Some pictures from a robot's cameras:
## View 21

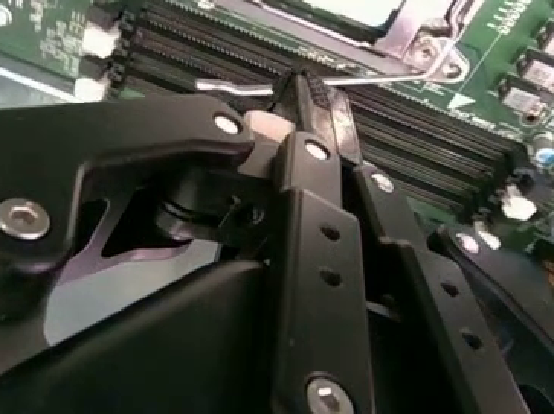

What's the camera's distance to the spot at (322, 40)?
about 18.8 centimeters
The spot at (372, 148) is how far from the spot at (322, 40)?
about 4.8 centimeters
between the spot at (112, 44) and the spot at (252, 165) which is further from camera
the spot at (112, 44)
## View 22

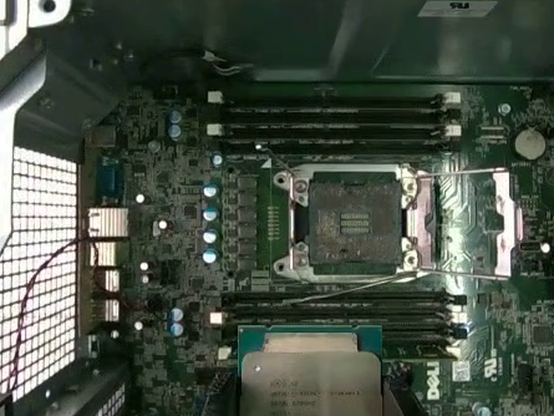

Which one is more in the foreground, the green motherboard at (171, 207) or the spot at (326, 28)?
the spot at (326, 28)
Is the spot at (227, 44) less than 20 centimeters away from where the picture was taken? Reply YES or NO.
NO
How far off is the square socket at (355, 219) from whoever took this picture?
about 31.6 centimeters
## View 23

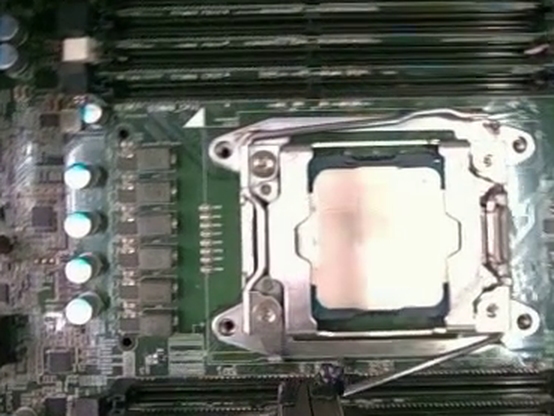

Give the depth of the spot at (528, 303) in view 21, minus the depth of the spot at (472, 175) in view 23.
-7.0 centimeters
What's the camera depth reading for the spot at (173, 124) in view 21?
about 10.7 centimeters
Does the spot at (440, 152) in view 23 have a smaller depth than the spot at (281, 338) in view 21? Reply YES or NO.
NO
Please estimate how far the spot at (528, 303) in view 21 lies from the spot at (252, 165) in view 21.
about 5.8 centimeters
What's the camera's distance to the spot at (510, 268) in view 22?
about 26.3 centimeters
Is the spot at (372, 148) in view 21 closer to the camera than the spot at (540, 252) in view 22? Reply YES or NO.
YES
